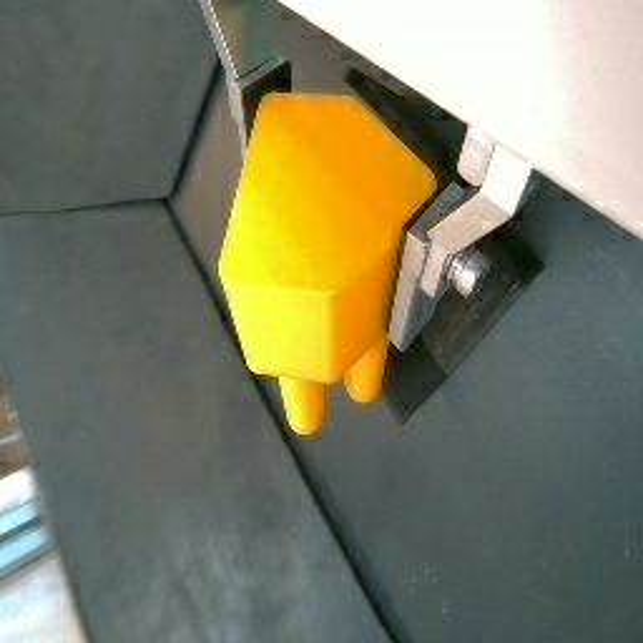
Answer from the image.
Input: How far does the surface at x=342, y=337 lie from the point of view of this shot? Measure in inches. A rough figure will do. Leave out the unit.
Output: 5
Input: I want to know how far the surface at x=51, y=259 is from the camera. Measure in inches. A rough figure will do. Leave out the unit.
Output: 16
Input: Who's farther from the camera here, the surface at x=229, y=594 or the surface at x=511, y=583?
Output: surface at x=229, y=594
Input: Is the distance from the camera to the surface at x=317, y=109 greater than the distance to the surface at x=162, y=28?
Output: no
